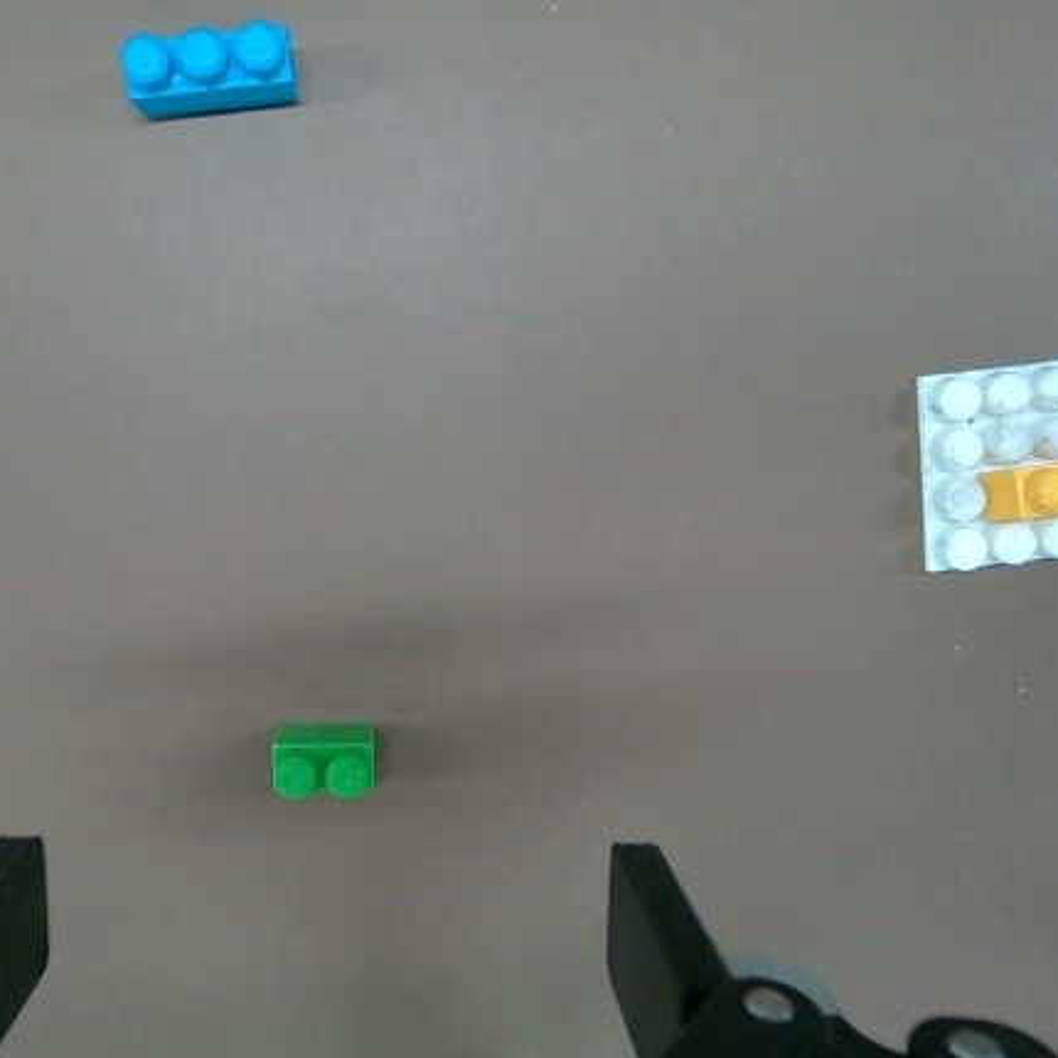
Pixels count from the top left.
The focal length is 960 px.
Suppose the yellow block at (1019,493) gets towed away from the blue brick at (205,72). Which side of the yellow block at (1019,493) is at the front, left or right?
Right
If the blue brick at (205,72) and the yellow block at (1019,493) swapped places, on which side of the blue brick at (205,72) would the yellow block at (1019,493) then be in the image, right or left?
Left
